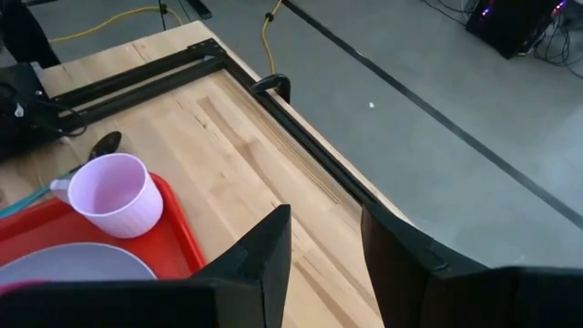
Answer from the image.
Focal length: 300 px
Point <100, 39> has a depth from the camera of 1.96 meters.
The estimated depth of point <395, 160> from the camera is 1.64 meters.
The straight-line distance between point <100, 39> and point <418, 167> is 2.20 meters.
